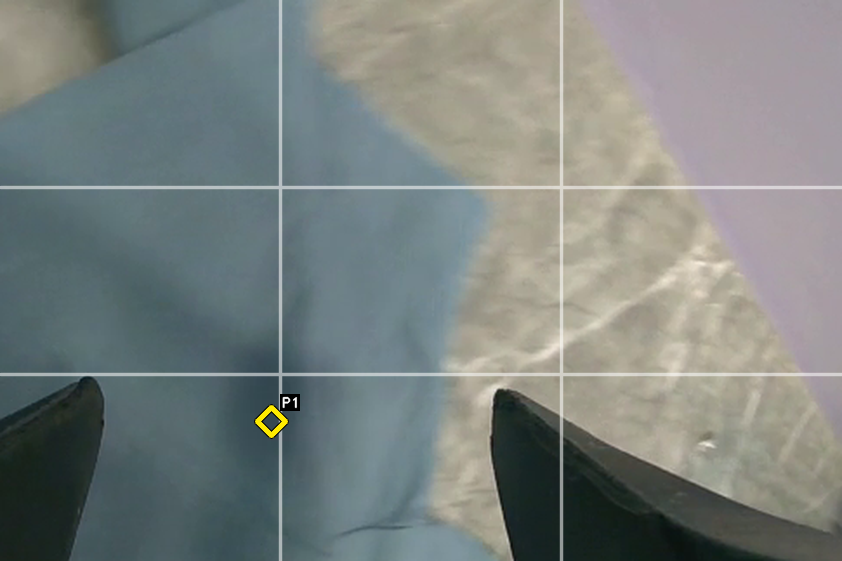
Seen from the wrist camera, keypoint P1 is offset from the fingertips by 0.4 inches to the left.
